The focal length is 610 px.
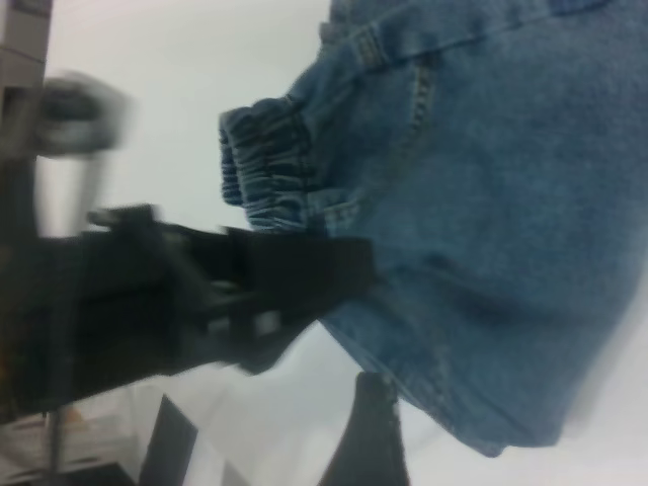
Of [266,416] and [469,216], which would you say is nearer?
[469,216]

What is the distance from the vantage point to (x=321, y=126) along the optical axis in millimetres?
380

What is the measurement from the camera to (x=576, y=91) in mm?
282

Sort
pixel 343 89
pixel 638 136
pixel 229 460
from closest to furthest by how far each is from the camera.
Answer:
pixel 638 136
pixel 343 89
pixel 229 460

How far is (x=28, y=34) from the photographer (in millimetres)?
1656

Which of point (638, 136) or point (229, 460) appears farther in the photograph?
point (229, 460)

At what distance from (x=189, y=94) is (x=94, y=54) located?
0.819ft

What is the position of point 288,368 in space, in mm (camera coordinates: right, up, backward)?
(-24, -92, -474)

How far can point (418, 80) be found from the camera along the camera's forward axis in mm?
346

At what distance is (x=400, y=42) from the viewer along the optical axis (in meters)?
0.353

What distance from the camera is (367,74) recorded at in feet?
1.206

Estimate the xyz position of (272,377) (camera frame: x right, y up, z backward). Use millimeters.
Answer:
(-36, -103, -490)

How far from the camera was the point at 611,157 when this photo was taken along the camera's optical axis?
27.3 centimetres

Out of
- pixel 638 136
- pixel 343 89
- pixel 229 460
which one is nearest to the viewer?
pixel 638 136

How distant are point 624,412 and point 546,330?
4.9cm

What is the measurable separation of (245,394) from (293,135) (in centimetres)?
24.4

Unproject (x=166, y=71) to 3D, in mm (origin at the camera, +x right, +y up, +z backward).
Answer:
(-151, 176, -617)

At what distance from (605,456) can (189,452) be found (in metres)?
0.409

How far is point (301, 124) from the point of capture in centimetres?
37.8

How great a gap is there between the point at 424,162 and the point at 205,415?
347mm

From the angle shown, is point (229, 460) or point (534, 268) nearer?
point (534, 268)

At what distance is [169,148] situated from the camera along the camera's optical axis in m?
0.616

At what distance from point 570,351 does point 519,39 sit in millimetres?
152
